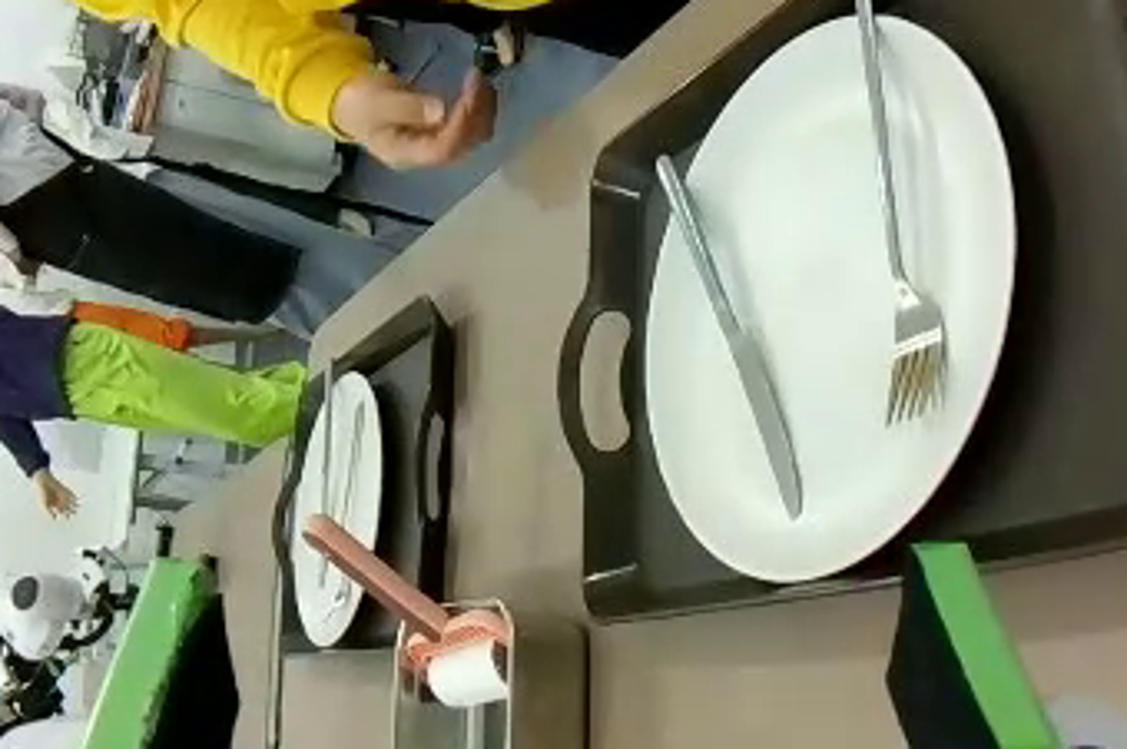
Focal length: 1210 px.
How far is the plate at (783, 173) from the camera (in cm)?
53.8
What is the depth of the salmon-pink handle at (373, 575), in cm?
75.7
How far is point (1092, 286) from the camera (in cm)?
41.5
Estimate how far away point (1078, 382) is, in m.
0.412
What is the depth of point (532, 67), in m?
3.172
